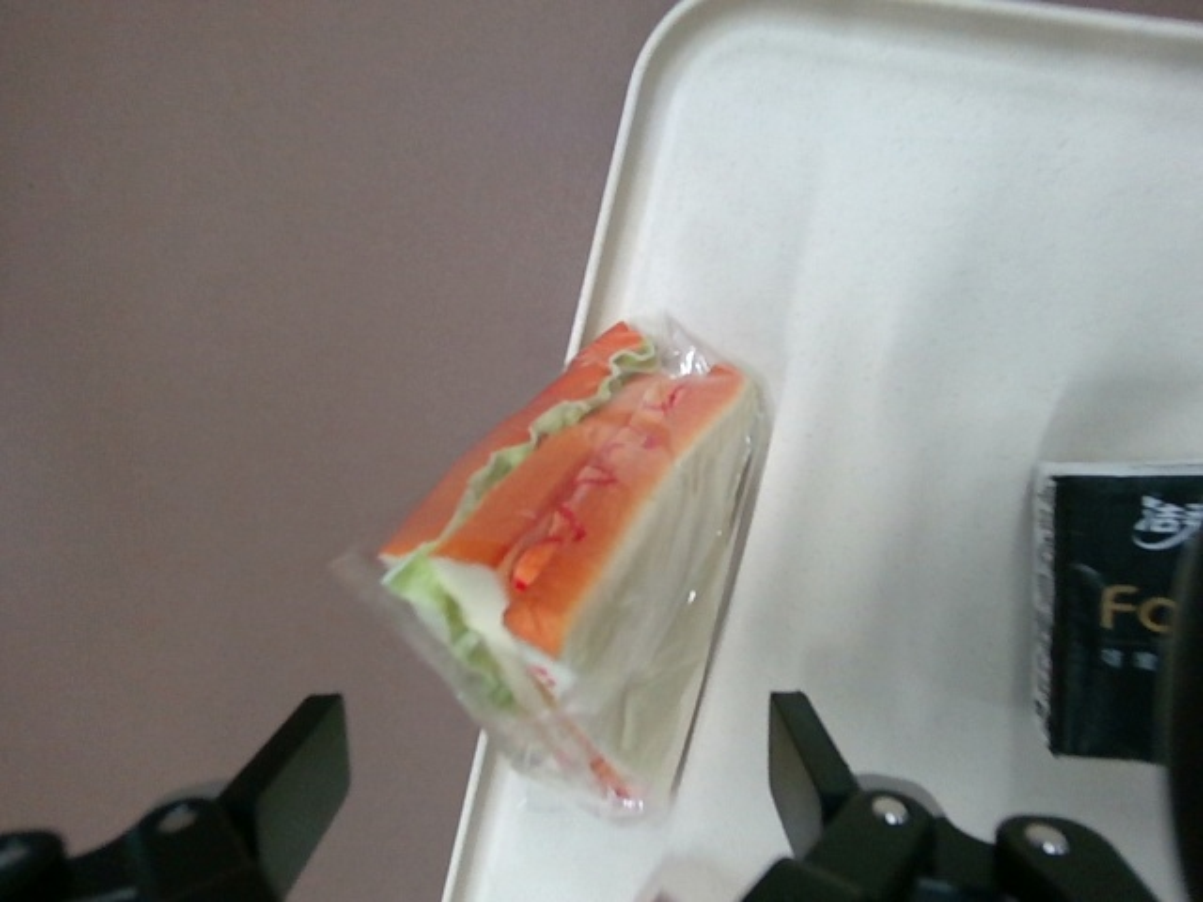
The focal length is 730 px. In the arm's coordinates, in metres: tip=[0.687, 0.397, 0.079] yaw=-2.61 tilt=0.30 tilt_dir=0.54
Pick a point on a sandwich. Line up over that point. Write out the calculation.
Sandwich: pixel (574, 566)
Where the gripper would land: (564, 700)
Gap right in the image ≈ 0.009 m
Gap up in the image ≈ 0.035 m
Image right, in the arm's axes = (cos(yaw), sin(yaw)) = (cos(-2.61), sin(-2.61)) = (-0.862, -0.507)
Image up, in the arm's axes = (-sin(yaw), cos(yaw)) = (0.507, -0.862)
Move = gap right * image right + gap up * image up = 0.009 * (-0.862, -0.507) + 0.035 * (0.507, -0.862) = (0.010, -0.035) m
Goal = tip + move = (0.687, 0.397) + (0.010, -0.035) = (0.697, 0.362) m
Length of the move = sqrt(0.010^2 + (-0.035)^2) = 0.036 m
Lined up before moving (within 0.02 m)? 0.036 >= 0.02, so no
